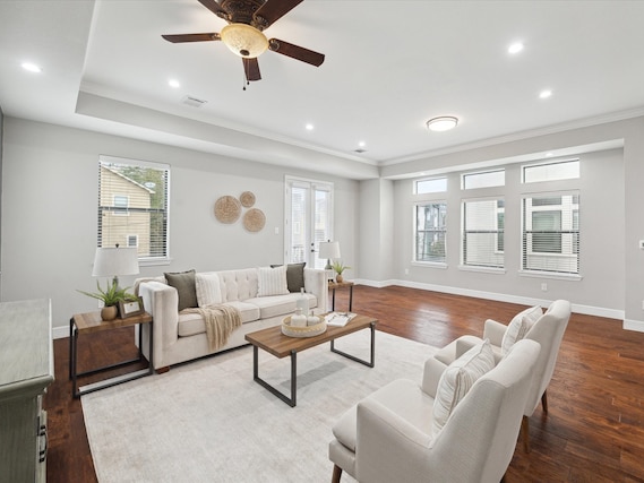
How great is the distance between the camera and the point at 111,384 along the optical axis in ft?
9.18

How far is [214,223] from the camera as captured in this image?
5.46 metres

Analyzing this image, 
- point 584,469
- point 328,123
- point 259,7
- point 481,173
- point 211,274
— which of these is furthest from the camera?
point 481,173

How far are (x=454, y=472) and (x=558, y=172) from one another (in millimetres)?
6066

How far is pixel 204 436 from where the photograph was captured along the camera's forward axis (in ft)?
6.89

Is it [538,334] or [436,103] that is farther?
[436,103]

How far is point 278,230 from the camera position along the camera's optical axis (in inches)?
251

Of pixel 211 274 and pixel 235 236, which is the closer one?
pixel 211 274

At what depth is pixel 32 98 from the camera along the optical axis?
3.36 meters

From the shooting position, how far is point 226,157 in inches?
221

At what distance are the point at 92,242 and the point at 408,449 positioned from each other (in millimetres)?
4699

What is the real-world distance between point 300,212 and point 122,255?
4.32 metres

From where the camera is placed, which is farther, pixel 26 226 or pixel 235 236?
pixel 235 236

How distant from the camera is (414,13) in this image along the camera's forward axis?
7.87 ft

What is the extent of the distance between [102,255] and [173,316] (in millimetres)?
813

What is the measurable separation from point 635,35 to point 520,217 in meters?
3.66

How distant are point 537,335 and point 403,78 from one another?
114 inches

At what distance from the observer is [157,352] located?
9.84ft

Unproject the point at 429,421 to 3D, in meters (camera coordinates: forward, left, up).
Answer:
(1.52, -0.52, -0.87)

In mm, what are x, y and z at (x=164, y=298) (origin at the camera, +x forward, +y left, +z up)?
(3017, 1463, -528)

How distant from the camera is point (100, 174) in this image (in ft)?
14.5

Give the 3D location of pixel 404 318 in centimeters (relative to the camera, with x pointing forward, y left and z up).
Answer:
(489, -130, -120)

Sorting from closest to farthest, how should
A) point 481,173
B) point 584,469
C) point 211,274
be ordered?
1. point 584,469
2. point 211,274
3. point 481,173
